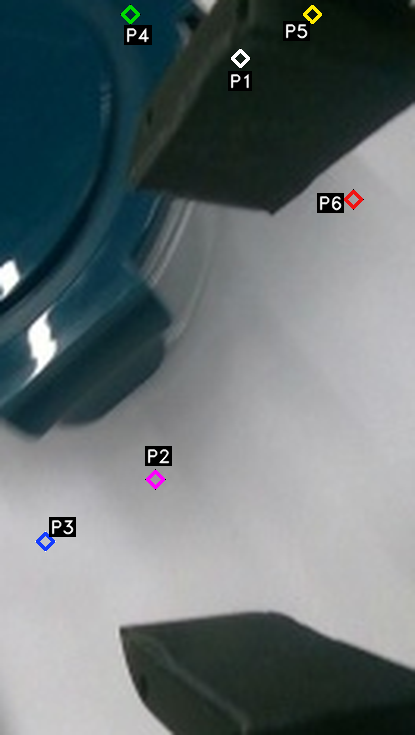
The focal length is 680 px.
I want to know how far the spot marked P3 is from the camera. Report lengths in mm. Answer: 224
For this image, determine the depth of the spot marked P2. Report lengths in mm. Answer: 217
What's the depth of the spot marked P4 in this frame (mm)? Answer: 185
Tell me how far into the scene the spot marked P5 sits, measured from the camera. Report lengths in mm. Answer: 80
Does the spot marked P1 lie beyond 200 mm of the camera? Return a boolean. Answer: False
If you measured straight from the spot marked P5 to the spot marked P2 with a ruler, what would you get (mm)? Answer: 158
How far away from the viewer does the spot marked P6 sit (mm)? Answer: 223
